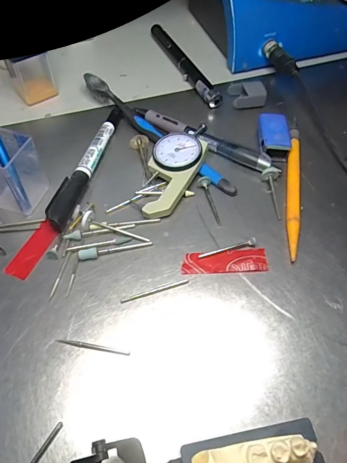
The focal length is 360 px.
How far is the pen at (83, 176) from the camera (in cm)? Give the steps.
Opposite edges: (114, 108), (51, 226)
Real size across the view ≈ 10.5 cm
Size in pixels = sqrt((114 - 51)^2 + (226 - 108)^2) = 134 px
Depth = focal length * real size / size in pixels = 360 * 10.5 / 134 = 28.2 cm
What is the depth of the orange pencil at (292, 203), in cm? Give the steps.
Opposite edges: (293, 128), (292, 263)
Real size across the view ≈ 10.0 cm
Size in pixels = sqrt((293 - 292)^2 + (263 - 128)^2) = 135 px
Depth = focal length * real size / size in pixels = 360 * 10.0 / 135 = 26.7 cm
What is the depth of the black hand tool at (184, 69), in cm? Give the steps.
Opposite edges: (151, 28), (219, 105)
Real size across the view ≈ 10.4 cm
Size in pixels = sqrt((219 - 151)^2 + (105 - 28)^2) = 103 px
Depth = focal length * real size / size in pixels = 360 * 10.4 / 103 = 36.3 cm
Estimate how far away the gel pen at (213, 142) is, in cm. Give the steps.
Opposite edges: (136, 110), (281, 171)
Real size across the view ≈ 12.9 cm
Size in pixels = sqrt((281 - 136)^2 + (171 - 110)^2) = 157 px
Depth = focal length * real size / size in pixels = 360 * 12.9 / 157 = 29.6 cm
